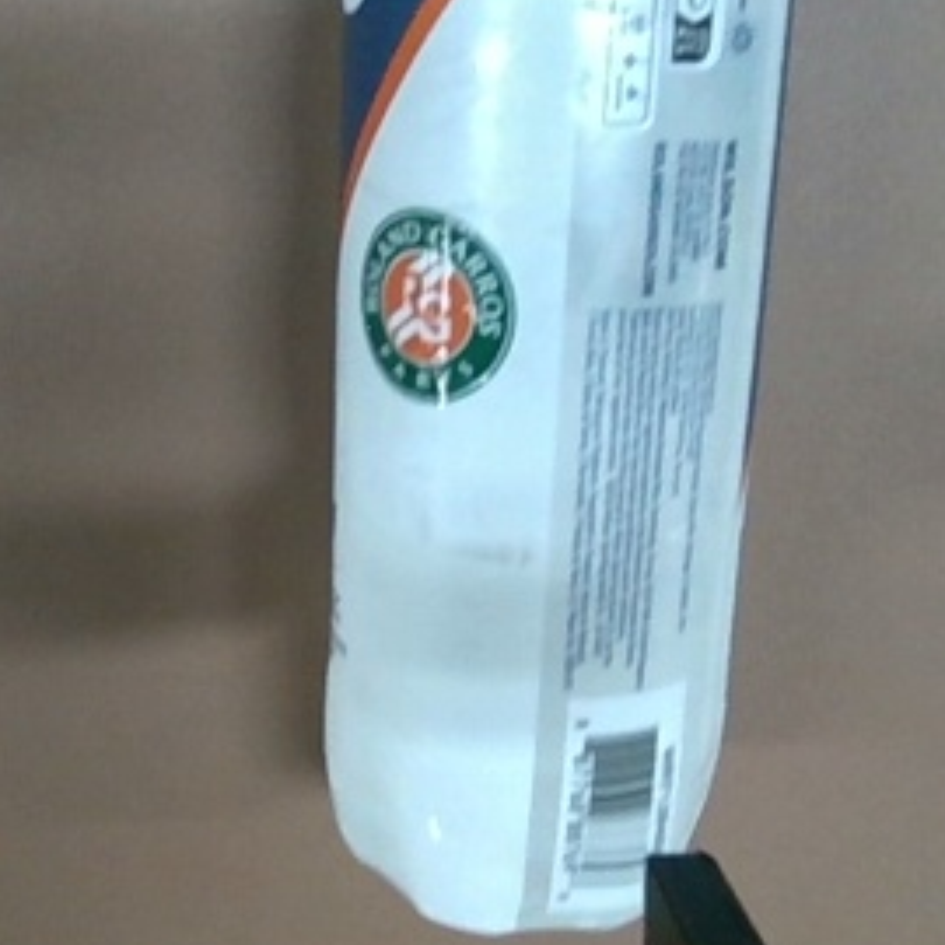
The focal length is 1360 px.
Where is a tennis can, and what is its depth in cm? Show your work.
Position in the image: (568, 243)
Edges: (337, 272), (764, 279)
Span in pixels = √((764 − 337)² + (279 − 272)²) = 427 px
Real span ≈ 6.8 cm
Depth = focal length × real span ÷ span in pixels = 1360 × 6.8 ÷ 427 = 21.7 cm
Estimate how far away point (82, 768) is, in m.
0.30
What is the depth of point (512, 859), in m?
0.23
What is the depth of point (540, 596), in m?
0.22
